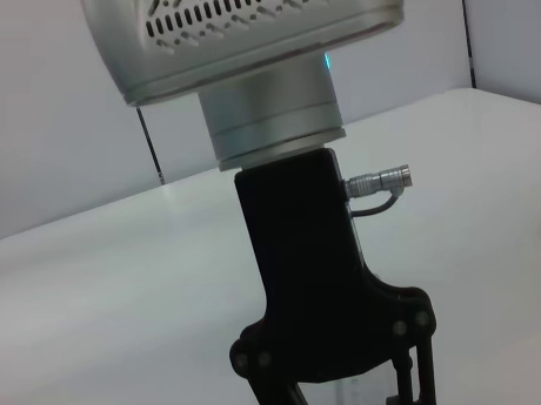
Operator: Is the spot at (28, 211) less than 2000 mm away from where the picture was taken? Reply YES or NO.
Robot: YES
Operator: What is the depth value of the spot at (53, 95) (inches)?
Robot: 30.0 in
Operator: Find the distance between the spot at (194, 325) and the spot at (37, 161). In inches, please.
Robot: 14.1 in
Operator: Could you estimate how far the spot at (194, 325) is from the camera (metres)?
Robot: 0.509 m
